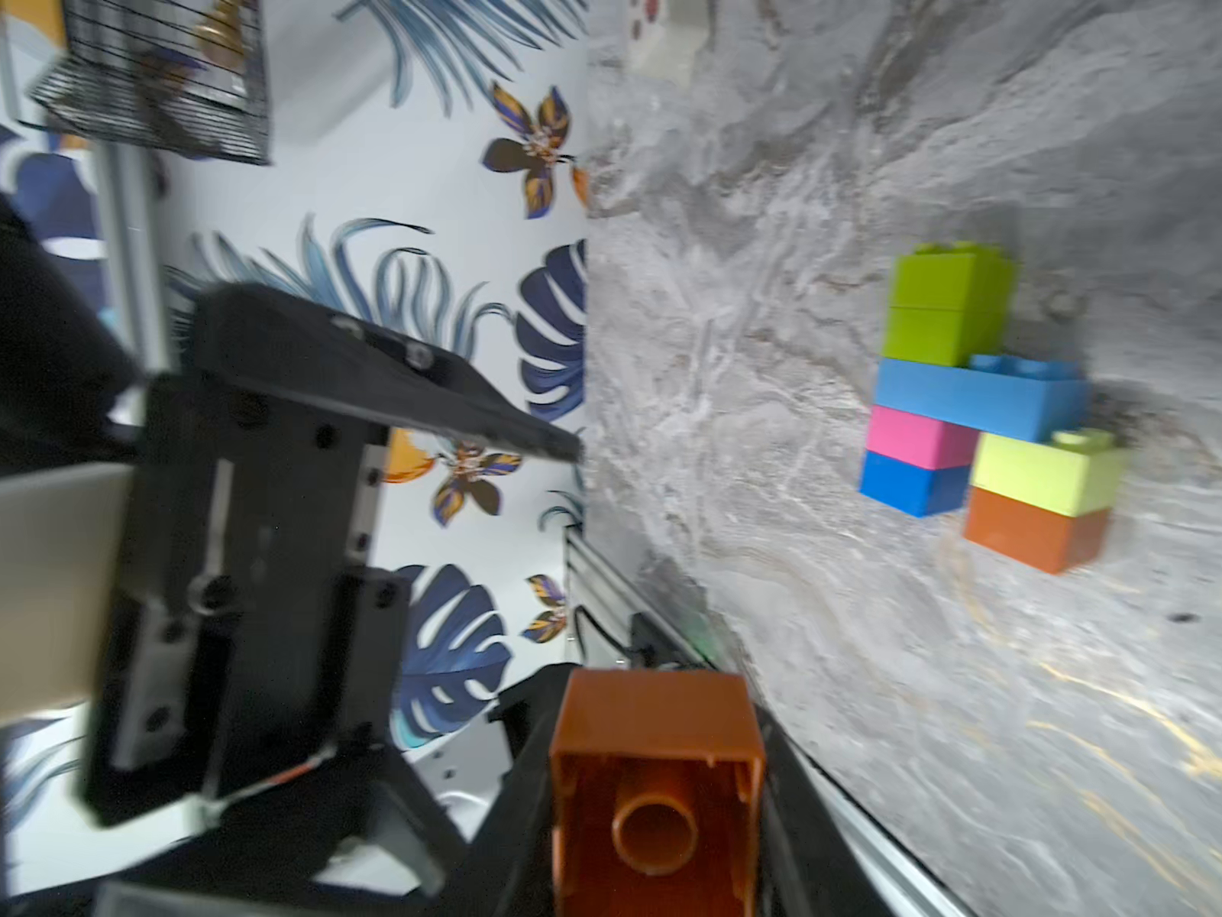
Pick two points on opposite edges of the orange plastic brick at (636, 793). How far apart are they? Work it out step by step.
Actual span ≈ 3.0 cm
Endpoints: (554, 793), (759, 793)
Apparent span = 759 − 554 = 205 px
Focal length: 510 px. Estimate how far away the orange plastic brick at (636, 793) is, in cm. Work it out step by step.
Depth = focal length × actual span ÷ apparent span = 510 × 3.0 ÷ 205 = 7.5 cm
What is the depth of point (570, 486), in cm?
66.5
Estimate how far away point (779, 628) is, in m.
0.322
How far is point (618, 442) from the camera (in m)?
0.508
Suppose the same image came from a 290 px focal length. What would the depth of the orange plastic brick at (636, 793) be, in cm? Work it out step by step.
Depth = focal length × actual span ÷ apparent span = 290 × 3.0 ÷ 205 = 4.2 cm
